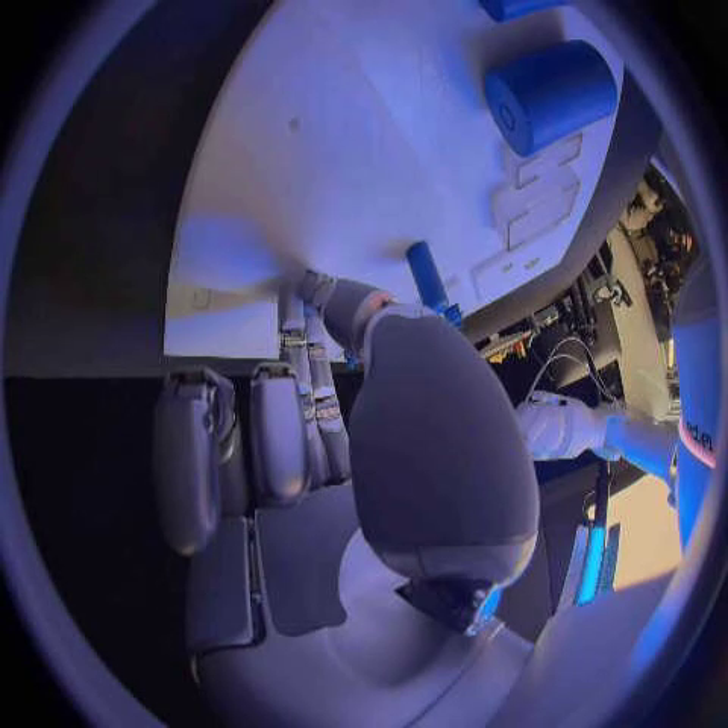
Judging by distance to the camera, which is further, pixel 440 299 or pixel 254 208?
pixel 440 299

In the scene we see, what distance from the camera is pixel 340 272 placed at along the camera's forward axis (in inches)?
5.62

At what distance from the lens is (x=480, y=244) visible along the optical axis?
0.496 ft

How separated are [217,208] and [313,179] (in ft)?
0.15

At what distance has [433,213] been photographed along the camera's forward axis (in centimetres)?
11.3

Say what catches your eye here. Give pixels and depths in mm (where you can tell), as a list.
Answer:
- small blue peg (429, 279): 116 mm
- large cylinder (549, 91)
- board (351, 137): 65 mm

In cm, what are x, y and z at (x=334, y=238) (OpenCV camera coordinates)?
(-1.4, -6.1, 11.4)

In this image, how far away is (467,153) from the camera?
7.7 cm

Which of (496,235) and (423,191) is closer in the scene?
(423,191)

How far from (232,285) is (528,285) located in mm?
439

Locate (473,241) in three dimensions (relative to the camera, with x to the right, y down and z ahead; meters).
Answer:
(0.099, -0.084, 0.146)

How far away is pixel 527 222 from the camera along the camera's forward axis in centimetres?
10.2

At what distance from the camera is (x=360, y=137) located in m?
0.07

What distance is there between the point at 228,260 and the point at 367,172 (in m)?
0.09

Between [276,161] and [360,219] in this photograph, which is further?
[360,219]

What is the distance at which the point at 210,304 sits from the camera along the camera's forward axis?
12.2 centimetres

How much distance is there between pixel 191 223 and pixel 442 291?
0.452 feet

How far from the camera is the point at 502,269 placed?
0.19 metres
